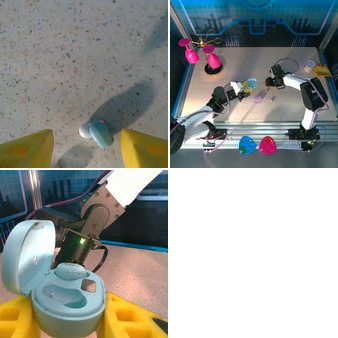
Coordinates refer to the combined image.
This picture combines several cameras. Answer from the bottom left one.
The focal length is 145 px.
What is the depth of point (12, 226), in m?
0.75
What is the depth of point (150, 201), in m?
0.60
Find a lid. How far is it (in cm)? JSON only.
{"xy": [27, 254], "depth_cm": 8.5}
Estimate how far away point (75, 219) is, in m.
0.27
